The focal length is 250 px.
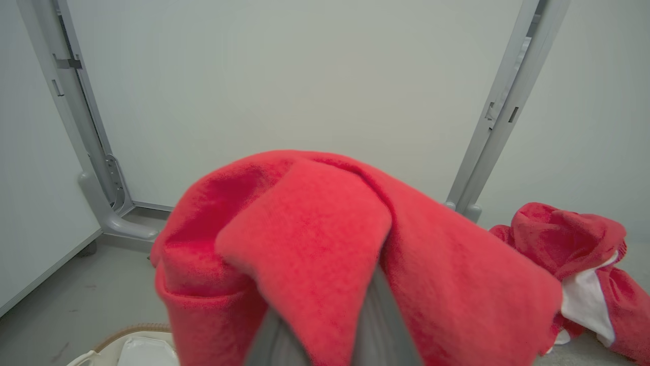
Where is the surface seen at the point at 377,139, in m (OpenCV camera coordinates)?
(0.130, -0.105, 0.611)

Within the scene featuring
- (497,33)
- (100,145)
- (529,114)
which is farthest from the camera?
(100,145)

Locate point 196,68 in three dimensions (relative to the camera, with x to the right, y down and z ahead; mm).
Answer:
(-295, -264, 568)

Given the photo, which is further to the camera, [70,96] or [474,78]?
[70,96]

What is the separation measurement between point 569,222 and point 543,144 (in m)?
0.45

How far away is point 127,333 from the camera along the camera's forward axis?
0.39 meters

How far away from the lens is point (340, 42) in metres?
0.51

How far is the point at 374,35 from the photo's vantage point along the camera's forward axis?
0.50 metres

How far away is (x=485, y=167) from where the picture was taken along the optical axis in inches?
24.27

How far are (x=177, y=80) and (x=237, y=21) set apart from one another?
208mm

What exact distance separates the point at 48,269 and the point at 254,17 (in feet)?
2.40

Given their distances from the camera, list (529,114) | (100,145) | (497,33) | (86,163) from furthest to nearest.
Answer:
(100,145)
(86,163)
(529,114)
(497,33)

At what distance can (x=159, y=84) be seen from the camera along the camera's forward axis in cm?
59.6

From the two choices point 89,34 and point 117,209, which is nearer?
point 89,34

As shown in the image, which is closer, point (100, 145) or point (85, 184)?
point (85, 184)

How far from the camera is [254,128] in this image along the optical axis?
2.068ft

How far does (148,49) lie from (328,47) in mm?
417

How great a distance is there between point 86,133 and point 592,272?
1.00 meters

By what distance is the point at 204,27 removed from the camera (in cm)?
52.0

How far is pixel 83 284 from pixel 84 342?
0.580 feet

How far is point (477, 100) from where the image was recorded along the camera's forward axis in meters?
0.55

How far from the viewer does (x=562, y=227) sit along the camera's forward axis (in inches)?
9.83

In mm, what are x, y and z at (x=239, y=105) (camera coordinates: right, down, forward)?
(-207, -187, 604)
